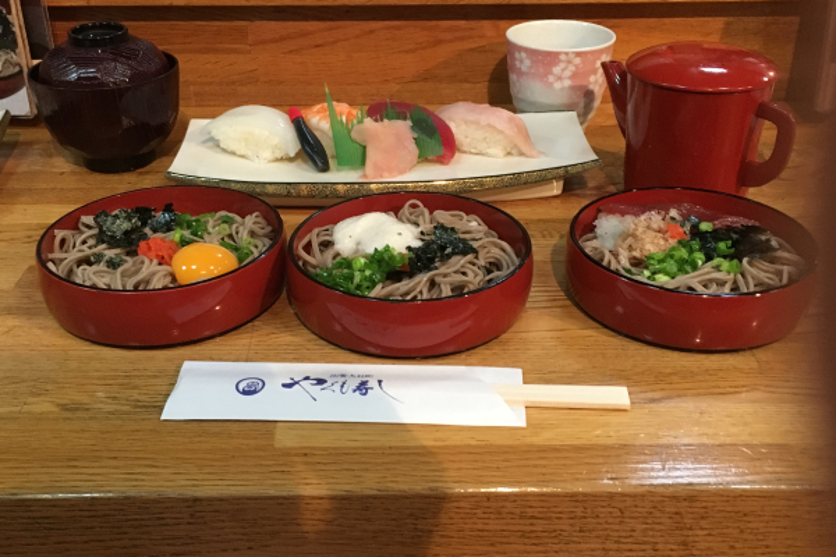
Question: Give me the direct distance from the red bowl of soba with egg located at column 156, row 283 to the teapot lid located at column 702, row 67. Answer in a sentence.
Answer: The estimated distance from the teapot lid located at column 702, row 67 to the red bowl of soba with egg located at column 156, row 283 is 339 millimeters.

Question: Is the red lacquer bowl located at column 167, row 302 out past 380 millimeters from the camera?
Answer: yes

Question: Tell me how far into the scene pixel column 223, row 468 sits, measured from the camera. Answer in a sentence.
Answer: Pixel column 223, row 468 appears at a camera distance of 536 millimeters.

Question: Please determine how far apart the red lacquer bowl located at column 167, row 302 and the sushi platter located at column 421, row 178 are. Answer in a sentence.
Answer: Going straight from the red lacquer bowl located at column 167, row 302 to the sushi platter located at column 421, row 178 covers 210 millimeters.

